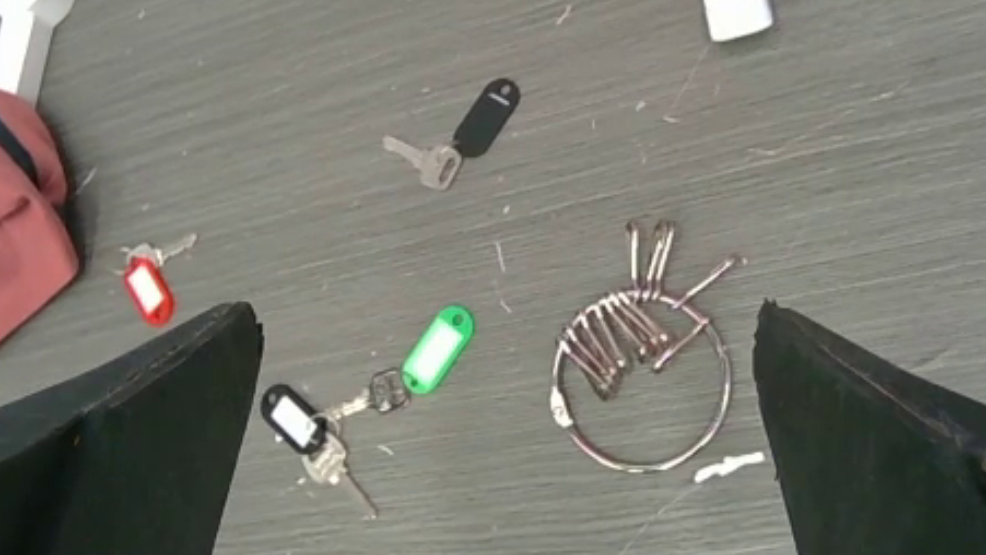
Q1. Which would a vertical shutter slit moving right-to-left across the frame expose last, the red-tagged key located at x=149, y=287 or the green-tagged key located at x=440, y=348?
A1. the red-tagged key

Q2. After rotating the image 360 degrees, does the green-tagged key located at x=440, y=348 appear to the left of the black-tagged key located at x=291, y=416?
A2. no

